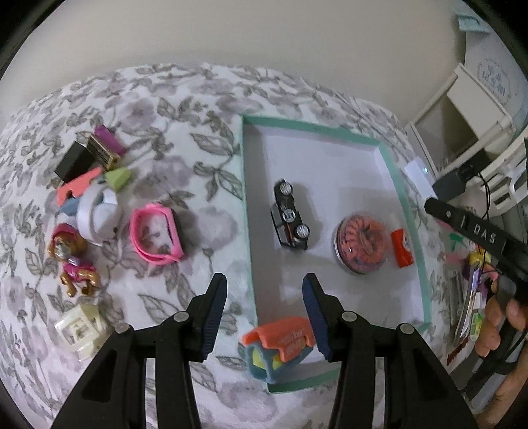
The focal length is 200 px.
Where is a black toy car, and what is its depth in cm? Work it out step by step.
Location: (292, 233)
Edges: (274, 185), (299, 248)
Size in pixels = sqrt((299 - 274)^2 + (248 - 185)^2) = 68 px
Real size: about 6.5 cm
Depth = focal length * real size / size in pixels = 200 * 6.5 / 68 = 19.1 cm
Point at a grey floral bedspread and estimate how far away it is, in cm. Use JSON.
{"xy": [175, 116], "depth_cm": 23.6}
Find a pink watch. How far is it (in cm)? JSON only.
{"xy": [151, 209], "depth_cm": 17.5}
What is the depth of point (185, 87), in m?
0.264
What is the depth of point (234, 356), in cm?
15.8
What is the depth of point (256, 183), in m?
0.221
